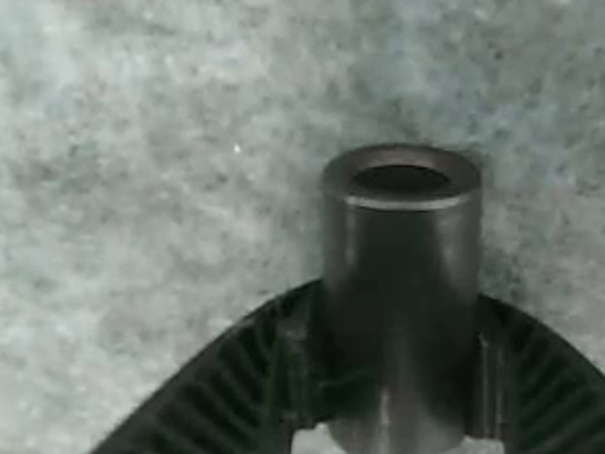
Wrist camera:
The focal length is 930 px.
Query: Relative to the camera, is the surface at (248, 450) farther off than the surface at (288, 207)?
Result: No
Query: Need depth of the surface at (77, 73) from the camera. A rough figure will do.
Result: Roughly 12 cm
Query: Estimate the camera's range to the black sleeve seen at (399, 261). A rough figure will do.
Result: Roughly 10 cm
